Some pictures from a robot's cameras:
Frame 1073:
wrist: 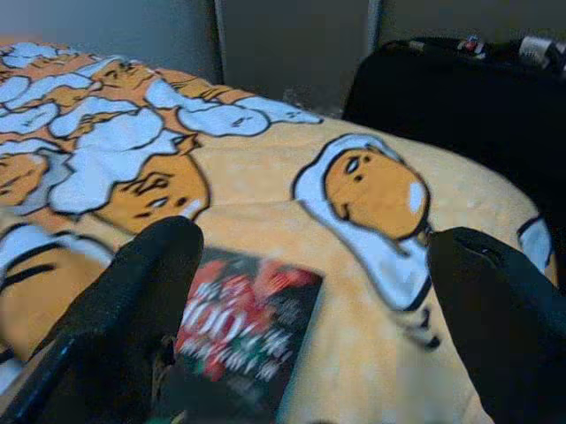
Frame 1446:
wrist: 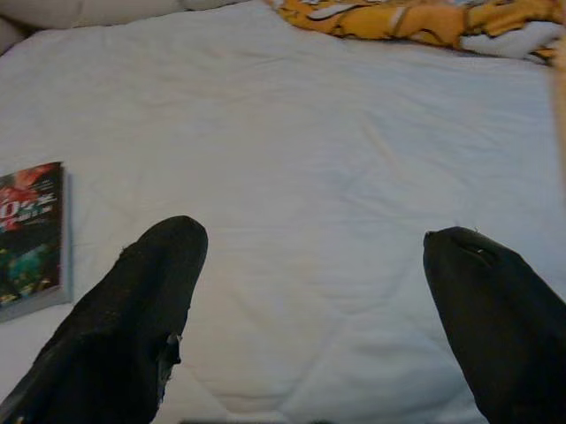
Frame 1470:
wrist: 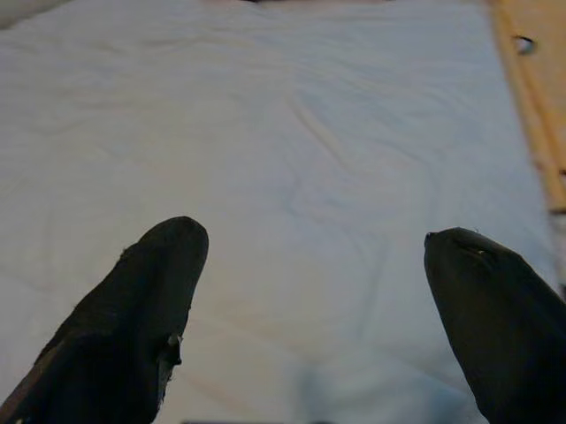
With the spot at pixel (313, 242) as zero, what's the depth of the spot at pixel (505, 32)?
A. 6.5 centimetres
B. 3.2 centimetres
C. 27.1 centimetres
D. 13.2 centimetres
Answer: D. 13.2 centimetres
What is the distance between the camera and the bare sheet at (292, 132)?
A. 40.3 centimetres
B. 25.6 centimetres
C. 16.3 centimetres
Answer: A. 40.3 centimetres
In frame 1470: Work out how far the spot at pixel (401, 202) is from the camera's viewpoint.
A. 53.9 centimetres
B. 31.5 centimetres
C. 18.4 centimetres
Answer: B. 31.5 centimetres
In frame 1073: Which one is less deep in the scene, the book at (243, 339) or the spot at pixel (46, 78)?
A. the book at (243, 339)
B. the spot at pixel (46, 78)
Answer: A. the book at (243, 339)
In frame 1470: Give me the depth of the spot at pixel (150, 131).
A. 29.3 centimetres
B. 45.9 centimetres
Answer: B. 45.9 centimetres
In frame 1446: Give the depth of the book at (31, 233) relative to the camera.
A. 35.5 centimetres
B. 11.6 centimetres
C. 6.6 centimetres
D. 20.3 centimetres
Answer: A. 35.5 centimetres
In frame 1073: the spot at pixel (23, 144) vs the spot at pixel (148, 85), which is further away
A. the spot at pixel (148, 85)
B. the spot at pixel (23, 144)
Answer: A. the spot at pixel (148, 85)
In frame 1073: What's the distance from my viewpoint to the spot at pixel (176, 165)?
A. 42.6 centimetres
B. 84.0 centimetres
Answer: A. 42.6 centimetres
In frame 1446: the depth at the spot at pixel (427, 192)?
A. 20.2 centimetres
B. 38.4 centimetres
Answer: B. 38.4 centimetres
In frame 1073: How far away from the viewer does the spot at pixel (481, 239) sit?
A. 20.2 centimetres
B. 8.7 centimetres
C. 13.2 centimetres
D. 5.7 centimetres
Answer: B. 8.7 centimetres
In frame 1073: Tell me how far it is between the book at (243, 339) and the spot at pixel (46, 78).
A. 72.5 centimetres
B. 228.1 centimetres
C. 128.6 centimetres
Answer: A. 72.5 centimetres
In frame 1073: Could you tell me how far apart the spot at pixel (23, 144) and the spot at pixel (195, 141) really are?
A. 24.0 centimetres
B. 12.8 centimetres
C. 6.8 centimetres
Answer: A. 24.0 centimetres
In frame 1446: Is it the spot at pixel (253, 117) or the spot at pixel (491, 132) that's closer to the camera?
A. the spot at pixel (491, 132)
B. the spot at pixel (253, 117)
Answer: A. the spot at pixel (491, 132)
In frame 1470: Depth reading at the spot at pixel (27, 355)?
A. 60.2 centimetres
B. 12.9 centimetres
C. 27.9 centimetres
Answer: C. 27.9 centimetres
